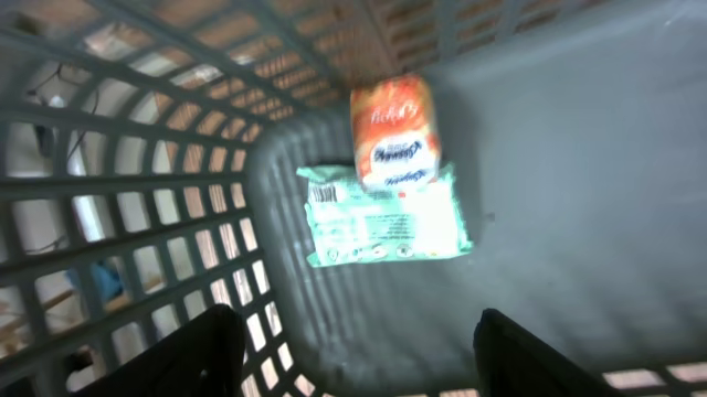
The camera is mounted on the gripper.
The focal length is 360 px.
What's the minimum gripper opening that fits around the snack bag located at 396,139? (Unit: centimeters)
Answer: Approximately 5.3 cm
